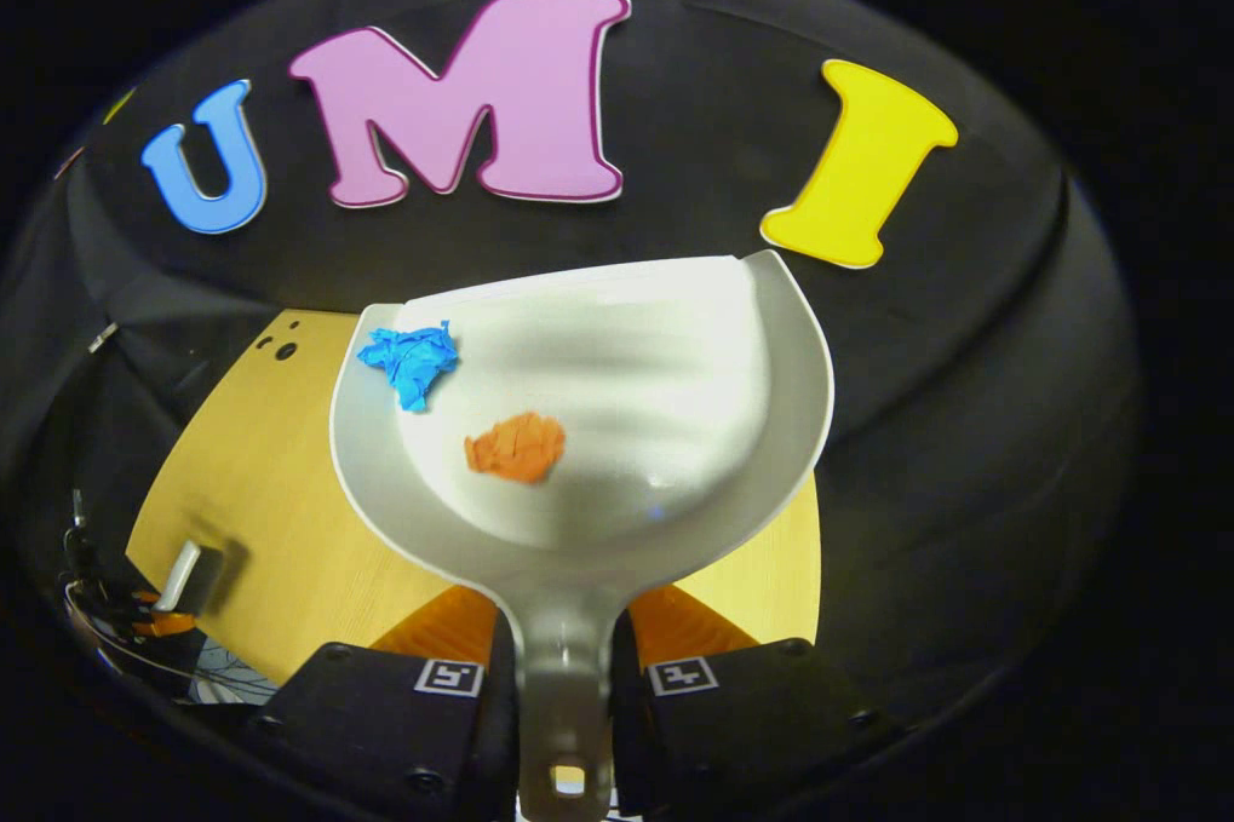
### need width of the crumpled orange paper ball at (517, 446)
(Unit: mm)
~42 millimeters.

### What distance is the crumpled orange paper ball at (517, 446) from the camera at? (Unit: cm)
~17.2 centimeters.

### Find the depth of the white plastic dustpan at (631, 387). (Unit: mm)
~173 millimeters.

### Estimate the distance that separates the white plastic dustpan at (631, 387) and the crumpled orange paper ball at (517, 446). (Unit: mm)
~59 millimeters.

